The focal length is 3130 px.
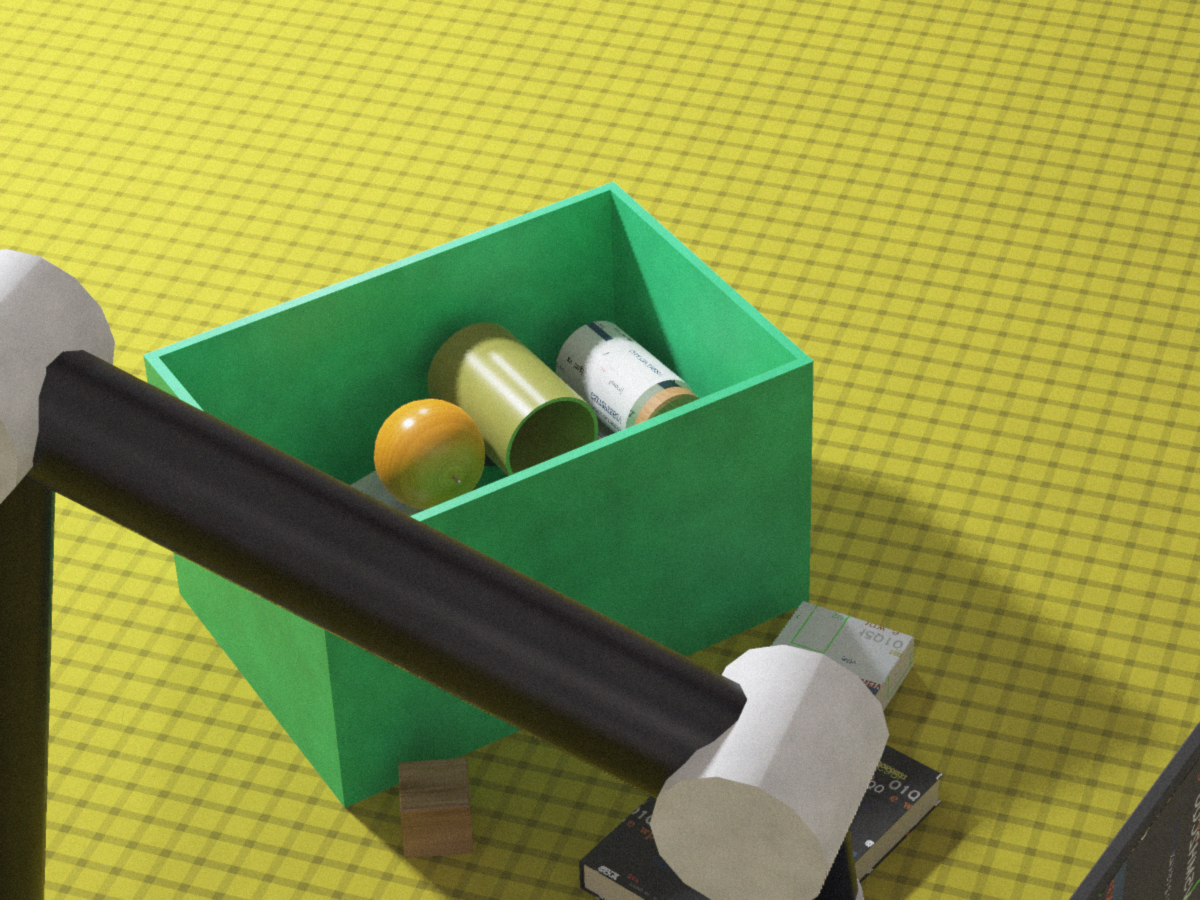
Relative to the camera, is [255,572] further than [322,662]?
No

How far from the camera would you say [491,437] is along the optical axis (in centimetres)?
219.6

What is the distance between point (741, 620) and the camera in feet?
7.323

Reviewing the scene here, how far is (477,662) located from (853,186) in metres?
1.342

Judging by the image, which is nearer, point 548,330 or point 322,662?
point 322,662

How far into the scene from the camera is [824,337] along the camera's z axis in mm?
2507

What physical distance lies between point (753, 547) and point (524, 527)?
209 mm

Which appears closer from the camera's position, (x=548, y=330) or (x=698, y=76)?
(x=548, y=330)

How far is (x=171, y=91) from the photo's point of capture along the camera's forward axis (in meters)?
2.820

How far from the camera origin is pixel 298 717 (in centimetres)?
213.4

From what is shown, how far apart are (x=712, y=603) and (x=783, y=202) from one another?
0.558m

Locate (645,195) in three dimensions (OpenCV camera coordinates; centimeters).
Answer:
(3.9, -21.7, 267.0)

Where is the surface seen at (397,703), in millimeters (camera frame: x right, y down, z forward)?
(-135, 169, 2086)

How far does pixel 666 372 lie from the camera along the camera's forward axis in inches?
88.37

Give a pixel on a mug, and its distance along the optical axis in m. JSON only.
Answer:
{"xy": [510, 398], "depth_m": 2.191}

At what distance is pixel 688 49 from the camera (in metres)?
2.850

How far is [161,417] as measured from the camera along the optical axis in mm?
1409

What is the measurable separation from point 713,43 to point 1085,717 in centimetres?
92.0

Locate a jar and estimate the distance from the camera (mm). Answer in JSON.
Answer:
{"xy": [619, 376], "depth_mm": 2246}
